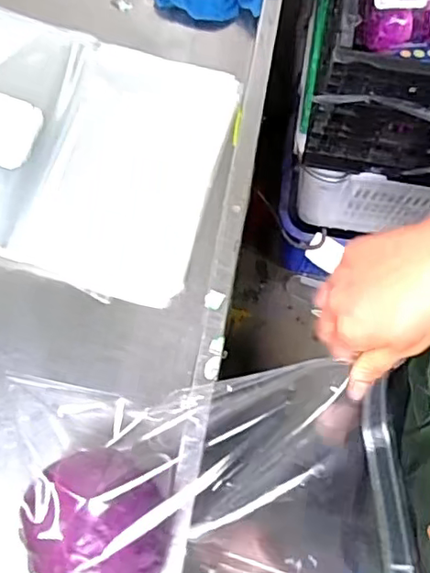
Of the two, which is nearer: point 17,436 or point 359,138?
point 17,436

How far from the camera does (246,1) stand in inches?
26.31

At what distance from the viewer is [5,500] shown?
1.774ft

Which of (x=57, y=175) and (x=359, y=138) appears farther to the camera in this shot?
(x=359, y=138)

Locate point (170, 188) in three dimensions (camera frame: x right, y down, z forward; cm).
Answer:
(-4.9, -10.6, 62.1)

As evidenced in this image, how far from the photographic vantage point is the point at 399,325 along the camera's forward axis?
378 mm

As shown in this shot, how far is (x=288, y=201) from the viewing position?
1.17 metres

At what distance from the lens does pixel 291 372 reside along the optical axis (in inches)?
17.72

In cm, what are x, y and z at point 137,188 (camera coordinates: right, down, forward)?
(-8.3, -10.5, 61.5)

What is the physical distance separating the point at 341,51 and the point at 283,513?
410mm

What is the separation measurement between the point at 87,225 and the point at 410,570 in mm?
412

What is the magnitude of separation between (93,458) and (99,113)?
0.36m

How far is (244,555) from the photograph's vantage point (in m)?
0.46

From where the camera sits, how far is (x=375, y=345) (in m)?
0.39

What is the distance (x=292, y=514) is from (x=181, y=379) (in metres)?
0.16

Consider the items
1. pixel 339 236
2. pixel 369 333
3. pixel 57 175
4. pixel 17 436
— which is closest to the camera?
pixel 369 333

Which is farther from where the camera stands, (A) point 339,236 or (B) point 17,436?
(A) point 339,236

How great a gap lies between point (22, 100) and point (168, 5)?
0.696 ft

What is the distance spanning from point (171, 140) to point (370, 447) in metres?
0.37

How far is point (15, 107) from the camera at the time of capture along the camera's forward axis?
0.59 meters

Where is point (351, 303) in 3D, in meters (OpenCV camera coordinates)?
(0.089, 0.010, 0.389)

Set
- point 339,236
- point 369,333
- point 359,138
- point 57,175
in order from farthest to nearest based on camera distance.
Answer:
1. point 339,236
2. point 359,138
3. point 57,175
4. point 369,333

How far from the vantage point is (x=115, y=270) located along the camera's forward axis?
1.940 feet
